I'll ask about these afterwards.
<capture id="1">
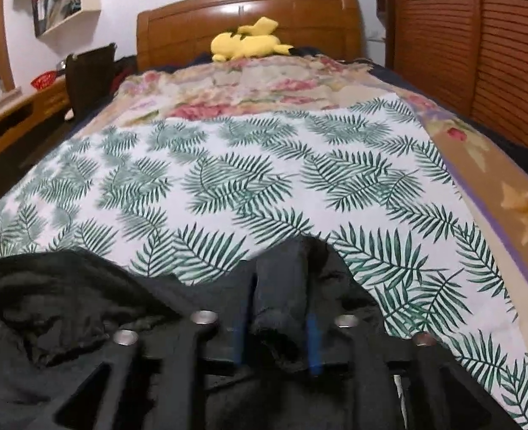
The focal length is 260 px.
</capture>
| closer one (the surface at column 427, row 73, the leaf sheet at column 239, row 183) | The leaf sheet at column 239, row 183 |
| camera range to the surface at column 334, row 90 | 30.2in |
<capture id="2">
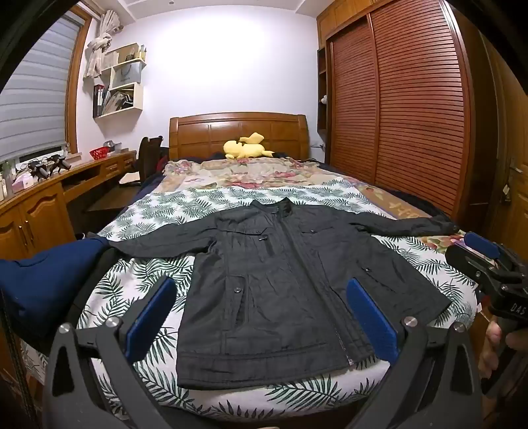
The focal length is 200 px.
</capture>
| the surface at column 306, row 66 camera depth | 70.2in |
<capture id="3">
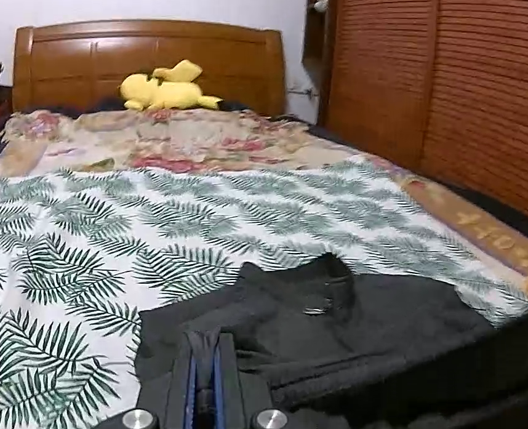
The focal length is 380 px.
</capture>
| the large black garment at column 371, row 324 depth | 17.8in |
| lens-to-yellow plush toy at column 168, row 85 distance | 66.9in |
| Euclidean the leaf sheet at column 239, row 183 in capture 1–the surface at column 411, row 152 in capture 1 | 12.2in |
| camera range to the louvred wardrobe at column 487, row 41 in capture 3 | 36.7in |
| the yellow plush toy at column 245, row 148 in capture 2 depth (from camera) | 70.6in |
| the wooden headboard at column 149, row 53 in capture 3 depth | 68.6in |
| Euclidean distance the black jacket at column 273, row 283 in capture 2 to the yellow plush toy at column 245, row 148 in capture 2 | 63.3in |
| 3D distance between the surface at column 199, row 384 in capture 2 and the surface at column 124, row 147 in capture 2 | 93.9in |
